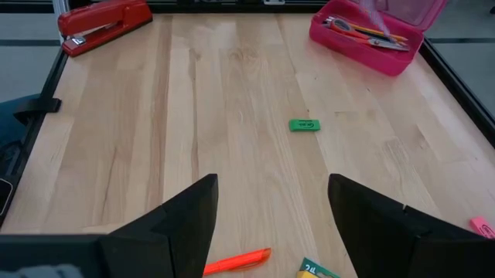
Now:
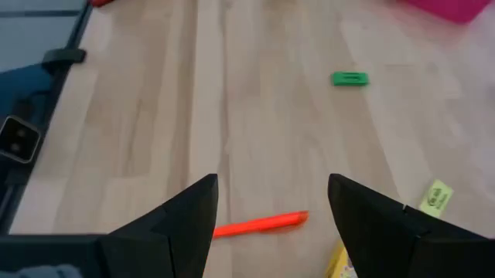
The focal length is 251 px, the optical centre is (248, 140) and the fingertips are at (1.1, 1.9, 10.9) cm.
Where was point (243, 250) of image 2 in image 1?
out of view
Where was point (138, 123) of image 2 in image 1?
[113, 172]
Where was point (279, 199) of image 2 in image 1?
[245, 239]
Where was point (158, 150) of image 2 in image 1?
[132, 198]
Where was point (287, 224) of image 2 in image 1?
[253, 261]
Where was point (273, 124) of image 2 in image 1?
[239, 168]
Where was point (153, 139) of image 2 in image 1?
[128, 187]
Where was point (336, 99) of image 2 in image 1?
[293, 144]
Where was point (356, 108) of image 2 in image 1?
[310, 152]
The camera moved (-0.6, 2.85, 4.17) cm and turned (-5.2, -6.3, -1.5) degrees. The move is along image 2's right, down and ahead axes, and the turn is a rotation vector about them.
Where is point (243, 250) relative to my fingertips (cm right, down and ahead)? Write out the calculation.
Same point in image 1: out of view, so can't triangulate
Estimated depth ≈ 25.0 cm
Right of the camera = (x - centre x) · depth / focal length = (243 - 248) · 25.0 / 251 = -0.5 cm
Down from the camera = (y - centre y) · depth / focal length = (250 - 140) · 25.0 / 251 = 11.0 cm
From the fingertips = (right, down, depth) - fingertips = (-0.5, 11.0, 25.0) - (1.1, 1.9, 10.9) = (-1.6, 9.1, 14.1) cm
Would closing now pinch that exact spot? no
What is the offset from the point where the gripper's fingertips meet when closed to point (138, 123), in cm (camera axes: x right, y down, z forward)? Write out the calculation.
Same point in image 1: (113, 172)
Lens distortion: small
Without the rotation = (113, 172) rotated by (5.2, 6.3, 1.5) degrees = (147, 145)
Disparity in y = 145 - 123 = 22 px
Pixels from centre = 145 - 140 = 5 px
Depth = (focal length · move down - pixels from centre · move ahead) / disparity = (251 · 2.85 - 5 · 4.17) / 22 = (715.35 - 20.85) / 22 = 694.5 / 22 = 31.6 cm
Right of the camera = (x - centre x) · depth / focal length = (138 - 248) · 31.6 / 251 = -13.8 cm
Down from the camera = (y - centre y) · depth / focal length = (123 - 140) · 31.6 / 251 = -2.1 cm
From the fingertips = (right, down, depth) - fingertips = (-13.8, -2.1, 31.6) - (1.1, 1.9, 10.9) = (-14.9, -4.0, 20.7) cm
Would closing now pinch that exact spot? no
